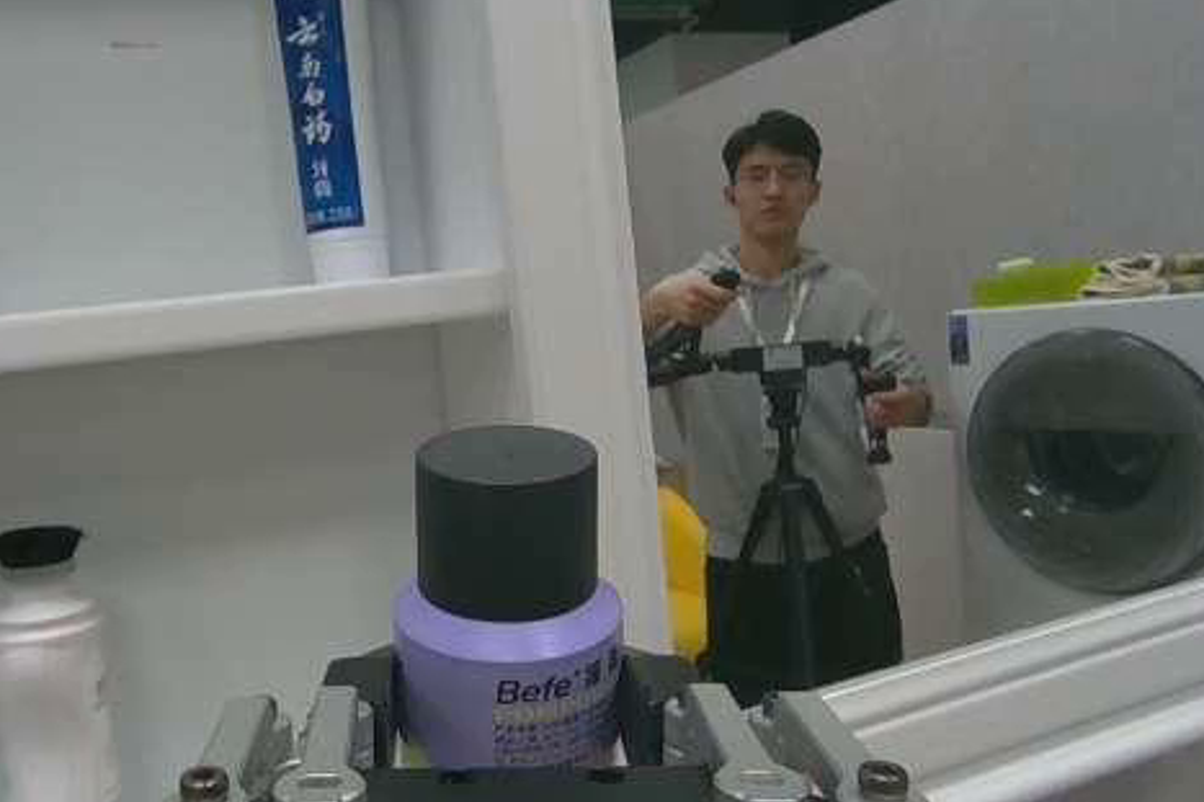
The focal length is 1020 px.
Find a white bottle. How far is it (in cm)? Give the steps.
Position in the image: (58, 738)
Edges: (2, 739), (112, 726)
Size in the image = sqrt((112 - 2)**2 + (739 - 726)**2) = 111 px
Physical size ~ 3.6 cm
Depth = focal length * physical size / size in the image = 1020 * 3.6 / 111 = 33.1 cm
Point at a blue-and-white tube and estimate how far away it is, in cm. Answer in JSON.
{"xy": [320, 37], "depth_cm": 40.0}
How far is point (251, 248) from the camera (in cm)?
43.4
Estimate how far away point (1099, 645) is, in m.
0.487
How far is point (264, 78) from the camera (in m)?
0.432
